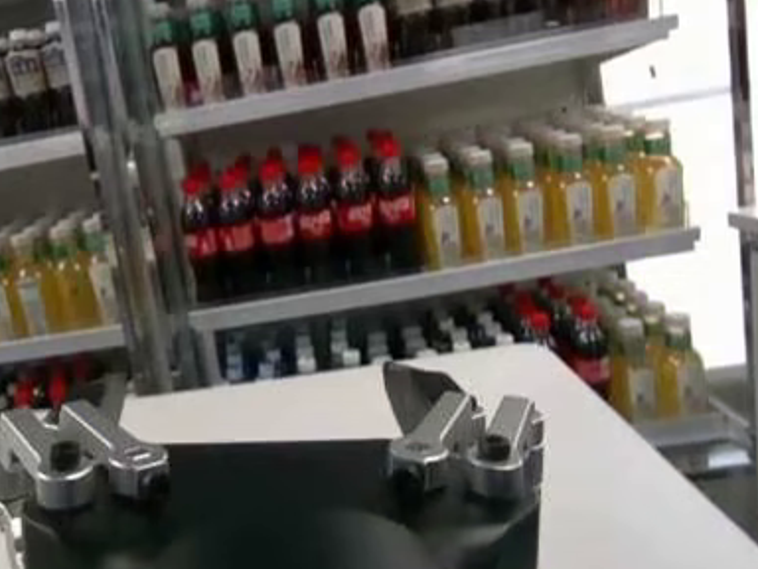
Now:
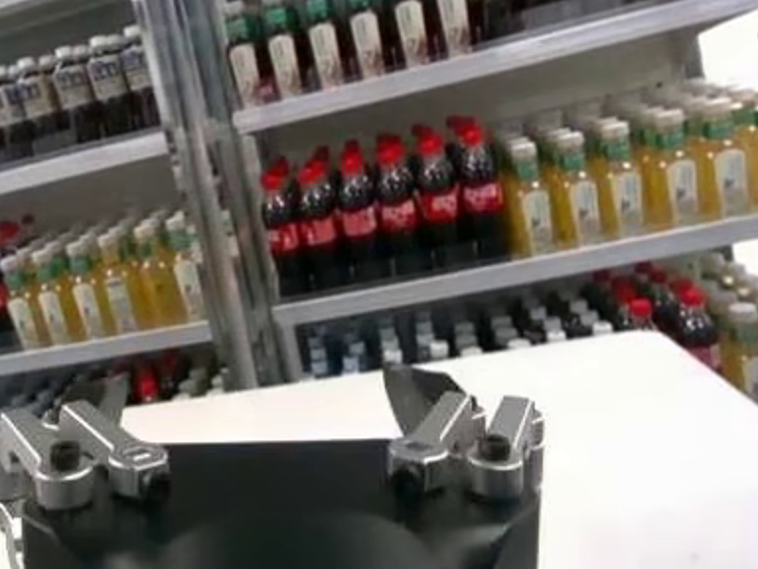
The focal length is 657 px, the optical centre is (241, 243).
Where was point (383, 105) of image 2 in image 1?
[303, 116]
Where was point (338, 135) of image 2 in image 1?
[261, 142]
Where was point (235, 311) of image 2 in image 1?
[152, 315]
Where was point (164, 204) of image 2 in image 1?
[82, 205]
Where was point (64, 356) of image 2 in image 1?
out of view
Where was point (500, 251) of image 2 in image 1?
[411, 263]
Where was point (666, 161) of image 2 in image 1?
[565, 182]
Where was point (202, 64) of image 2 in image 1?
[124, 65]
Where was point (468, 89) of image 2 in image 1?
[385, 104]
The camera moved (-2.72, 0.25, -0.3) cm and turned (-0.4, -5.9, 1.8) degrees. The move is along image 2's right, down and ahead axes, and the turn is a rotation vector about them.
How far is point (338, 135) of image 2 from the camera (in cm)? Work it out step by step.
Match in image 1: (261, 142)
Lens distortion: small
Corrected for the turn = (261, 142) rotated by (0.4, 5.9, -1.8) degrees = (326, 135)
Parallax in x = 326 - 338 = -12 px
Pixels from centre = 326 - 241 = 85 px
Depth = (focal length * move right - pixels from centre * move ahead) / parallax = (657 * (-2.72) - 85 * (-0.3)) / (-12) = (-1787.04 - (-25.5)) / (-12) = -1761.54 / (-12) = 146.8 cm
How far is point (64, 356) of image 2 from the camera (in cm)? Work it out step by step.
Match in image 1: out of view, so can't triangulate
Depth: about 129.3 cm
